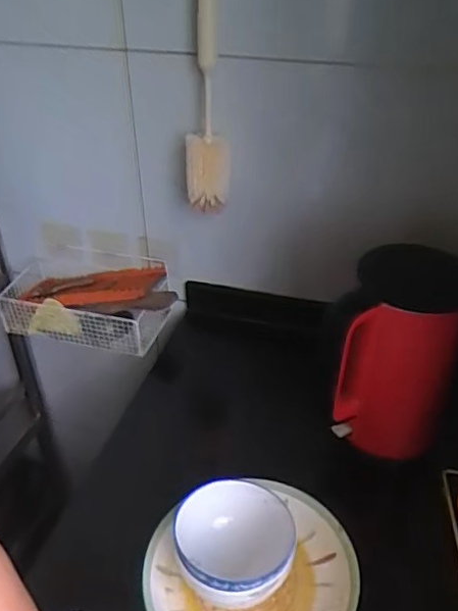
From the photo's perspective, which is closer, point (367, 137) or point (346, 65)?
point (346, 65)

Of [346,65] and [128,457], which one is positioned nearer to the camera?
[346,65]

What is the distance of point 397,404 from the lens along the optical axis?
664mm

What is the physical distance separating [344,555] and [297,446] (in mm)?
383

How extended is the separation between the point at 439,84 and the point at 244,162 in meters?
0.458

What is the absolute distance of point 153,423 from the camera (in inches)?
40.74

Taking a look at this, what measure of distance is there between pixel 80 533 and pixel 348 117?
0.880 metres

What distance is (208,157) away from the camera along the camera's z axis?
775mm

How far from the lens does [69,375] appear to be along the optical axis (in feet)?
4.182

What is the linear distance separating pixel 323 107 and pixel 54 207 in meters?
0.492

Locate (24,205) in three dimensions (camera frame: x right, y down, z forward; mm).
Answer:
(-363, -178, 1020)

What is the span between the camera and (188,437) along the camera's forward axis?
102.0 cm

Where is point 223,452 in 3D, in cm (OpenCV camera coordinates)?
(-0.9, 25.9, 100.3)

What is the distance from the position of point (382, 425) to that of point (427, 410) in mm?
57

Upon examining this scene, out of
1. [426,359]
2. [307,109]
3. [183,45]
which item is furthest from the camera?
[307,109]

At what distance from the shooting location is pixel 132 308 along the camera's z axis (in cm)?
90.9

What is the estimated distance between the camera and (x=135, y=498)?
105.4 centimetres

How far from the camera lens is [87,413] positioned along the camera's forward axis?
4.219ft

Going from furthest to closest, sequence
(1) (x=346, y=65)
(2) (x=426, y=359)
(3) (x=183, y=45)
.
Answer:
(3) (x=183, y=45) > (1) (x=346, y=65) > (2) (x=426, y=359)

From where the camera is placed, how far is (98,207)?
0.979 metres

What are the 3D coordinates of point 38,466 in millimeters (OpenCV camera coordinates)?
(-463, 391, 1388)

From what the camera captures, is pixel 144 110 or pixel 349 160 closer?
pixel 144 110

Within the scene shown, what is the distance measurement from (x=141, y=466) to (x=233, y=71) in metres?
0.693
